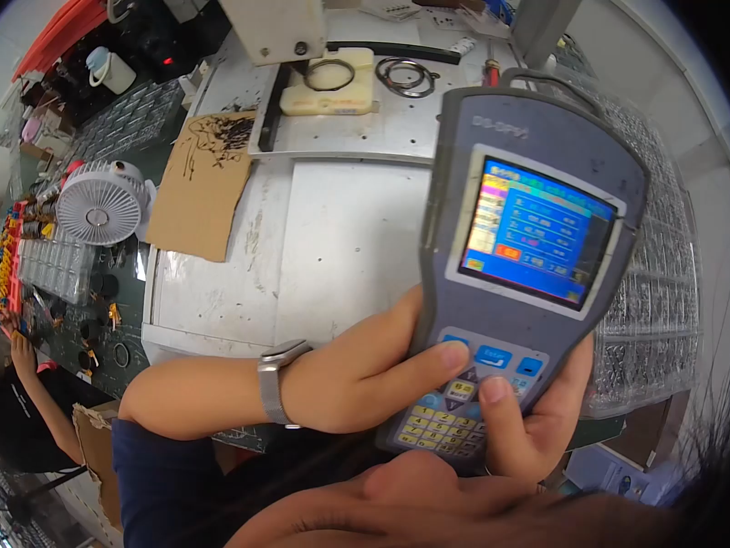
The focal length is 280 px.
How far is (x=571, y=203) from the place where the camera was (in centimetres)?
9.3

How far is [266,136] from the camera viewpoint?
0.20 meters

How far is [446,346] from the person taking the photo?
12.9 cm

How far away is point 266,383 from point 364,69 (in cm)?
26.6

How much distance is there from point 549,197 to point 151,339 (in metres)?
0.34

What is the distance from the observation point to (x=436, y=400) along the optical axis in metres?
0.15

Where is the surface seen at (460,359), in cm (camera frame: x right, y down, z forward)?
(4.7, 4.1, 12.6)

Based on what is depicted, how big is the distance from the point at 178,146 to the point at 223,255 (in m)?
0.16

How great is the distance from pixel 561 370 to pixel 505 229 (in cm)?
8.5

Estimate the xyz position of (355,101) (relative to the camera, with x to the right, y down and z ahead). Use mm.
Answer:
(-4, -143, 202)

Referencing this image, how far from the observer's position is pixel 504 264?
11.3cm

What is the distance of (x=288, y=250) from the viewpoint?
0.22 metres

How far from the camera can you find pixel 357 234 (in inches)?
8.55

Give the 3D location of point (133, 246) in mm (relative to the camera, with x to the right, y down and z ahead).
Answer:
(-407, -55, 371)

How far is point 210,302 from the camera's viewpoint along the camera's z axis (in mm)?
231

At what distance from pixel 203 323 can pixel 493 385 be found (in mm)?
241

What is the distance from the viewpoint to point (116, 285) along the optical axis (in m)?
0.38

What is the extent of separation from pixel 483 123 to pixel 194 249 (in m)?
0.26
